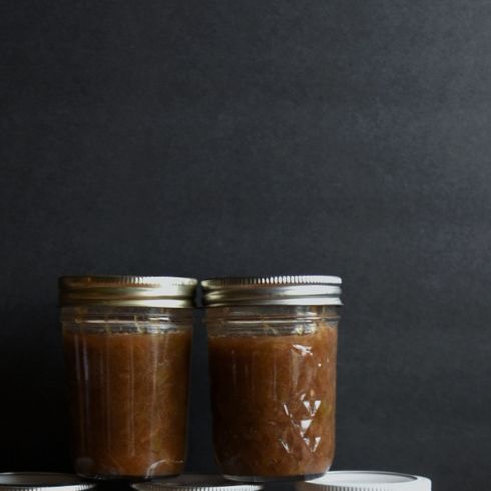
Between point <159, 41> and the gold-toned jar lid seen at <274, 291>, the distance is 0.17 m.
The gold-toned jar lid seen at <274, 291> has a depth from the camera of 0.96 m.
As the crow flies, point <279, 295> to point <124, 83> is 0.16 m.
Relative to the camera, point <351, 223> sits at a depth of 1.04 m.
